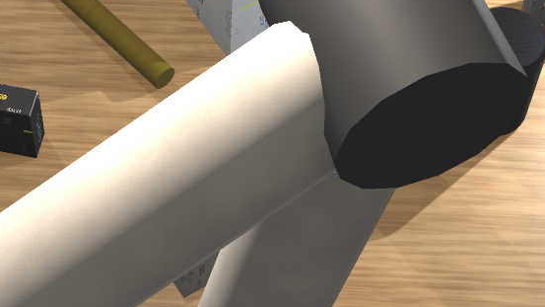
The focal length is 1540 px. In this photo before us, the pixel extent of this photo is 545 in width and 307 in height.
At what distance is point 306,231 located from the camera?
81.1 centimetres

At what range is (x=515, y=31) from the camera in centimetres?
138.0

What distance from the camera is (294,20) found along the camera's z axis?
72.1 cm

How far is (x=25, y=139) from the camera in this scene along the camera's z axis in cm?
139.1

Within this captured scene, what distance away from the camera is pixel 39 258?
0.709 meters

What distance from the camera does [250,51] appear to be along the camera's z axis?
72.4cm

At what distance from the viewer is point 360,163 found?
2.356 ft

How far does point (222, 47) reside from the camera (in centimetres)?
148.5

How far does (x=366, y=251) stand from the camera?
4.533ft
